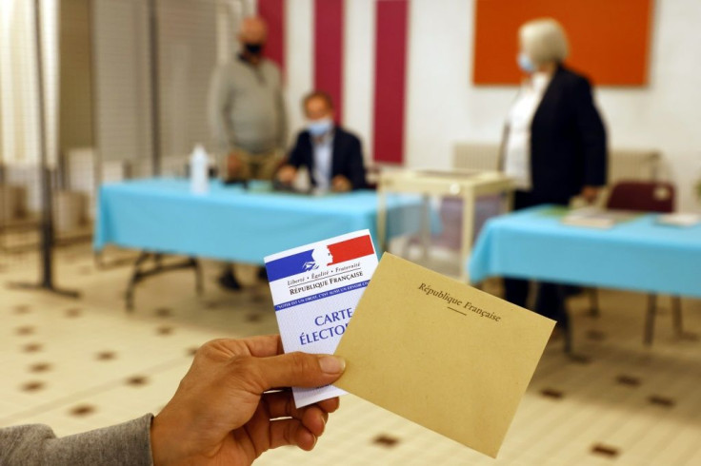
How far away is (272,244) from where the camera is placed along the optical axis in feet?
15.5

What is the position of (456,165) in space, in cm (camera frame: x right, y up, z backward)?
(93, 60, -736)

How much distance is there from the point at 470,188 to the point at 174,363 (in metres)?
1.83

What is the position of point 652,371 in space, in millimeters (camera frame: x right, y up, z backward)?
(1610, -738, -4480)

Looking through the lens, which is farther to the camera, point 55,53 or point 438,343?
point 55,53

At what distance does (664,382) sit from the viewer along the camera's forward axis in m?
4.30

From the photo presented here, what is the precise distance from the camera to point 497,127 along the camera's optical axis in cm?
726

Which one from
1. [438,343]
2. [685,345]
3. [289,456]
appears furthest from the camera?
[685,345]

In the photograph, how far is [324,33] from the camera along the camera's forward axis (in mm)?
8109

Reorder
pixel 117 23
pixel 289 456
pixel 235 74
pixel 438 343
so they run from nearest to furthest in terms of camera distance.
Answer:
1. pixel 438 343
2. pixel 289 456
3. pixel 235 74
4. pixel 117 23

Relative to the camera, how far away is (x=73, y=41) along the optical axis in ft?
25.6

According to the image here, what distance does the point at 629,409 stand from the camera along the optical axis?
12.9ft

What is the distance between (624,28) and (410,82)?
6.44 ft

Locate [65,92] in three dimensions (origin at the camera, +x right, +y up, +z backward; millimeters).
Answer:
(-2674, 1317, -7887)

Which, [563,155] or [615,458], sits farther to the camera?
[563,155]

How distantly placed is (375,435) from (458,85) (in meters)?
4.49

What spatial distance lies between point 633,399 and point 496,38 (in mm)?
3959

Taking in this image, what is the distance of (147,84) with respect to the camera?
7898 millimetres

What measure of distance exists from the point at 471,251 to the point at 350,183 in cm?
132

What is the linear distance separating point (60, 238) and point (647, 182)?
5.24m

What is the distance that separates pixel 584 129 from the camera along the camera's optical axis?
4918 millimetres

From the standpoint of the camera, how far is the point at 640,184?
205 inches

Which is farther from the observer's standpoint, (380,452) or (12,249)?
(12,249)
